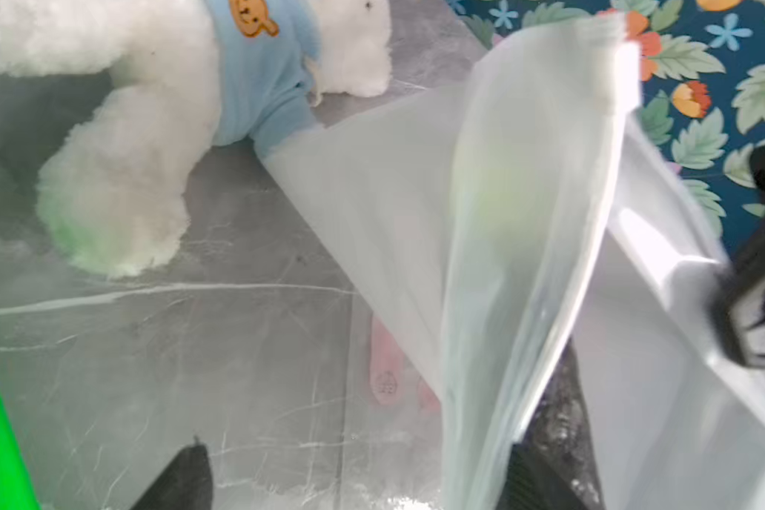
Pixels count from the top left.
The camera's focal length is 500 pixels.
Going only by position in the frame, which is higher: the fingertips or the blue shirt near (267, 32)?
The blue shirt near (267, 32) is higher in the frame.
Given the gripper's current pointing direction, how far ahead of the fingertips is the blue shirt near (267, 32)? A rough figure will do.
The blue shirt near (267, 32): 0.27 m.
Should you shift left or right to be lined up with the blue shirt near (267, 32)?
Hmm, left.
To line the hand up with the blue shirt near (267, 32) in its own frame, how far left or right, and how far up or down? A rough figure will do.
It's 0.07 m to the left and 0.03 m up in the gripper's frame.
